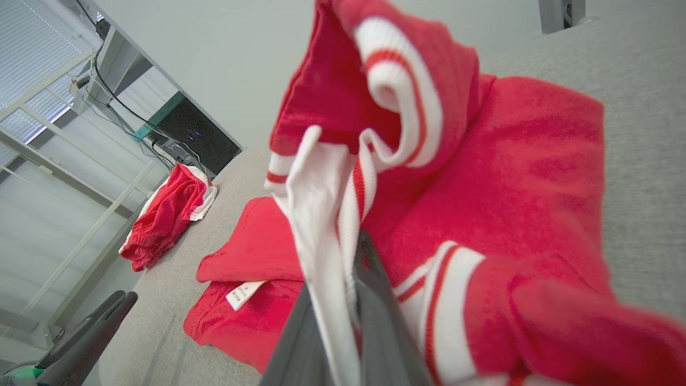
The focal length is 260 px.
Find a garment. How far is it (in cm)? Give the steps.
Pixel: (177, 205)
Edge pixels: (132, 261), (204, 174)
Apparent size = sqrt((204 - 132)^2 + (261 - 174)^2) = 113 px
Actual size ≈ 17.6 cm
Distance = focal length * actual size / apparent size = 260 * 17.6 / 113 = 40.5 cm
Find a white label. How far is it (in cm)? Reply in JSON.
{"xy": [239, 295], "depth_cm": 19.2}
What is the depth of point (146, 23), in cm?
67.7
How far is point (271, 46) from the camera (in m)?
0.617
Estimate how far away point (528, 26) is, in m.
0.421
